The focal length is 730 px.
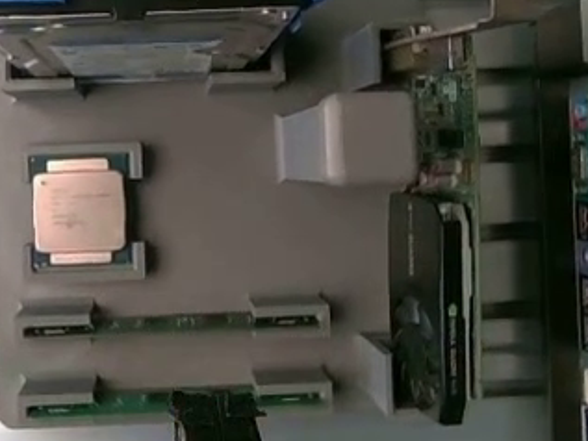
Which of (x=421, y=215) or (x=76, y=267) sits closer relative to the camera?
(x=421, y=215)

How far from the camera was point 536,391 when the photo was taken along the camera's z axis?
15.58 inches

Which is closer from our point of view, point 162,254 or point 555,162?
point 162,254

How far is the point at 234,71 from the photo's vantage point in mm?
319

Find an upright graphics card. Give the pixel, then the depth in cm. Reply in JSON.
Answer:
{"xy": [433, 301], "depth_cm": 31.4}

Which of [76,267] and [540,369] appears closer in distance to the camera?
[76,267]

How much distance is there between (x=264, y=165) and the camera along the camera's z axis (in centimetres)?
36.2

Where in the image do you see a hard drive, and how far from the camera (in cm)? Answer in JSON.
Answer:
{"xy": [128, 2], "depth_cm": 20.4}

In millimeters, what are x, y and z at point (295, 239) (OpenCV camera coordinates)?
(0, 9, 367)

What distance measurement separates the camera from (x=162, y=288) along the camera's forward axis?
14.07 inches

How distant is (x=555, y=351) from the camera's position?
38.9 cm

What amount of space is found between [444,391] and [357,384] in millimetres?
73

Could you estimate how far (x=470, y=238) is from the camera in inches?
12.01

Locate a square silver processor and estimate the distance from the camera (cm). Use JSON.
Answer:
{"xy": [84, 212], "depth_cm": 33.5}

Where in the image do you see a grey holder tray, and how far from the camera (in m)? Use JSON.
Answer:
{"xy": [201, 189], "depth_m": 0.357}

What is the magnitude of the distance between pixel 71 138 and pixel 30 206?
0.128 ft

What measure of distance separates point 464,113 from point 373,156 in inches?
3.44

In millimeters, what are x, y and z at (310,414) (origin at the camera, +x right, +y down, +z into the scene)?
(7, 94, 375)

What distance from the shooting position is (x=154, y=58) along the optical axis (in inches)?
11.01

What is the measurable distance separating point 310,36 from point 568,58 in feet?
0.387

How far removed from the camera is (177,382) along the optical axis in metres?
0.363
